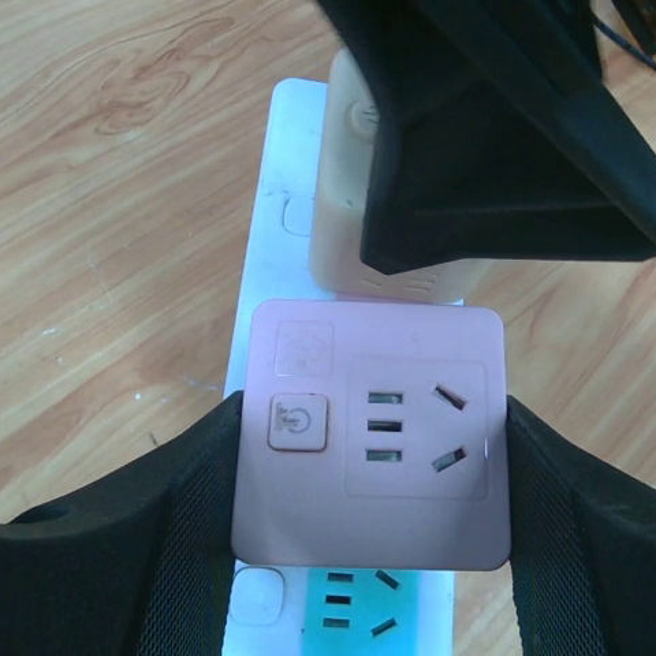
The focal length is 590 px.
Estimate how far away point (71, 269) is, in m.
0.22
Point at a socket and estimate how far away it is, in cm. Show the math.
Position in the image: (376, 495)
Edge pixels: (370, 567), (375, 302)
Size in pixels = √((375 − 370)² + (567 − 302)²) = 265 px
Real size ≈ 5.7 cm
Depth = focal length × real size ÷ size in pixels = 590 × 5.7 ÷ 265 = 12.7 cm
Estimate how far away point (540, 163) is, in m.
0.11
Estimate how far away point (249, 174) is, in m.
0.25
